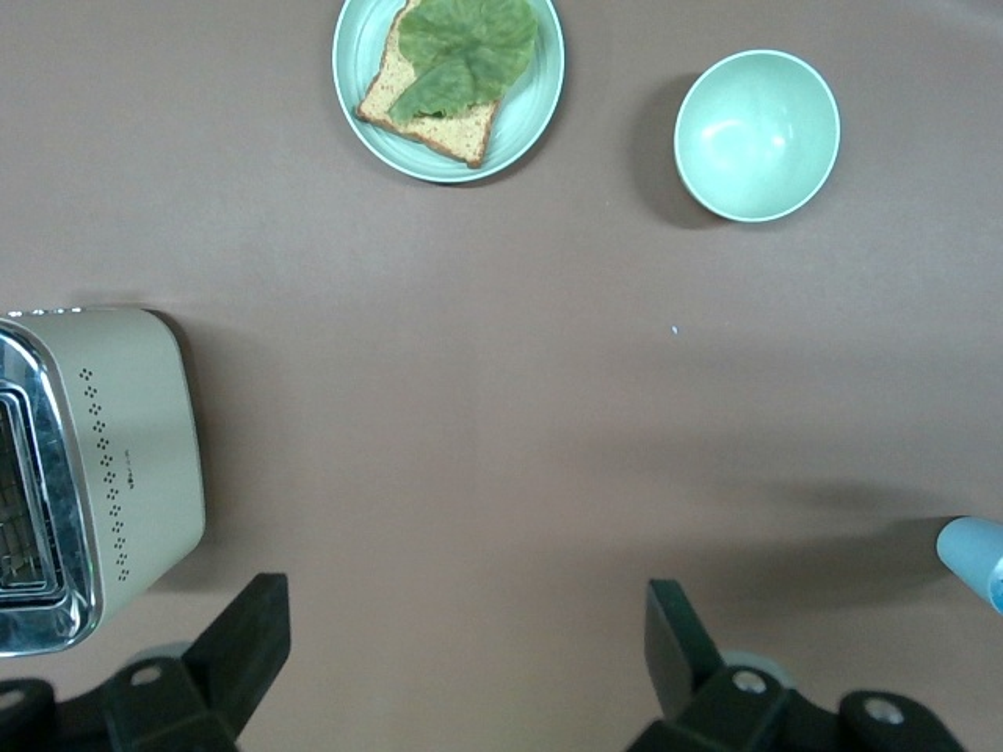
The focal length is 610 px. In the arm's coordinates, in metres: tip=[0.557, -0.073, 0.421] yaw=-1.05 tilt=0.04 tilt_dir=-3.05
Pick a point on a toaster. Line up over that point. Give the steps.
Toaster: at (102, 508)
Where the gripper would land: (503, 391)
Error right in the picture ≈ -0.299 m
Error up in the picture ≈ -0.060 m
Picture right, in the arm's axes = (cos(yaw), sin(yaw)) = (cos(-1.05), sin(-1.05)) = (0.498, -0.867)
Picture up, in the arm's axes = (-sin(yaw), cos(yaw)) = (0.867, 0.498)
Move = error right × picture right + error up × picture up = -0.299 × (0.498, -0.867) + (-0.060) × (0.867, 0.498) = (-0.201, 0.229) m
Target = tip + move = (0.557, -0.073) + (-0.201, 0.229) = (0.356, 0.156) m
Distance to move = √((-0.201)² + 0.229²) = 0.305 m
Already lined up (within 0.02 m)? 0.305 ≥ 0.02, so no
